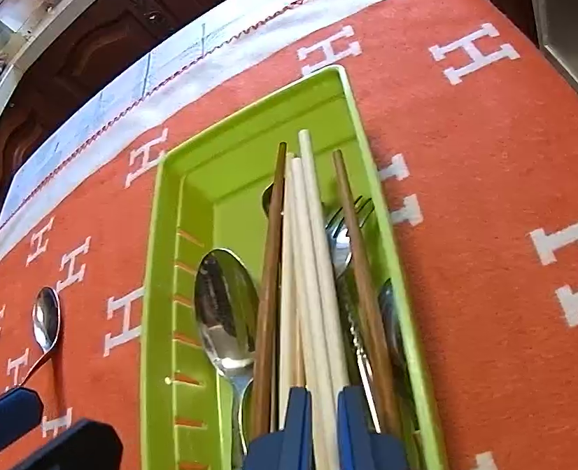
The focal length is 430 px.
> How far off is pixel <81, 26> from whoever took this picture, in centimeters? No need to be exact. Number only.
76
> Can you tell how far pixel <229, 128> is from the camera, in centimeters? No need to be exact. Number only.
23
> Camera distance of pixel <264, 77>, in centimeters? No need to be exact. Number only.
32
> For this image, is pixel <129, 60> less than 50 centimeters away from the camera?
no
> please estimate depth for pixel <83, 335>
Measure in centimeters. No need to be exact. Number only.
29
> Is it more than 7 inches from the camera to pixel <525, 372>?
no
